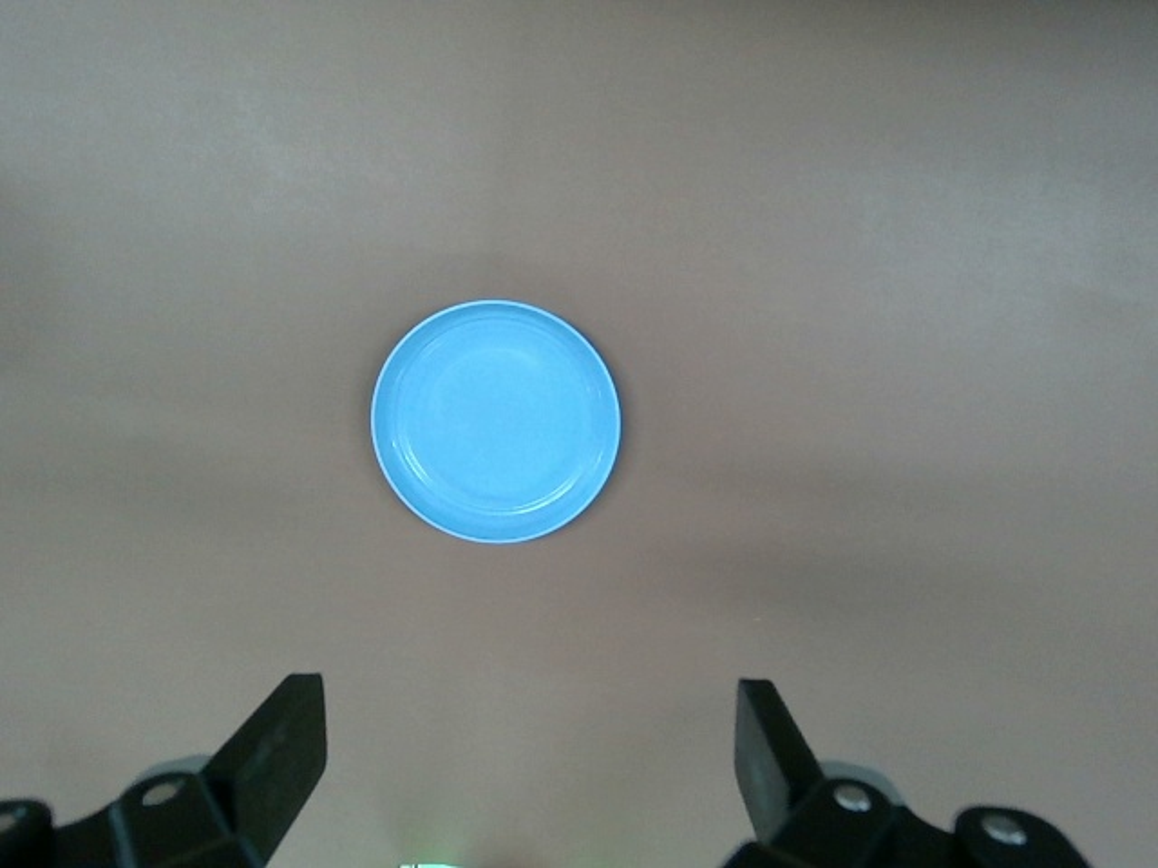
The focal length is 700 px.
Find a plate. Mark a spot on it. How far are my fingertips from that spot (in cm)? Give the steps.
Where the fingertips would meet: pixel (537, 691), depth ≈ 16.4 cm
Plate: pixel (496, 402), depth ≈ 57.2 cm
Forward = object depth − fingertip depth = 57.2 − 16.4 = 40.8 cm
Right of the fingertips ≈ -6.0 cm
Down from the fingertips ≈ -8.8 cm
Total distance = √(forward² + right² + down²) = √(40.8² + (-6.0)² + (-8.8)²) = 42.2 cm
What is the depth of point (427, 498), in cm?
58.4
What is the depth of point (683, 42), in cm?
52.2
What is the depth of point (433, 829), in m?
0.663
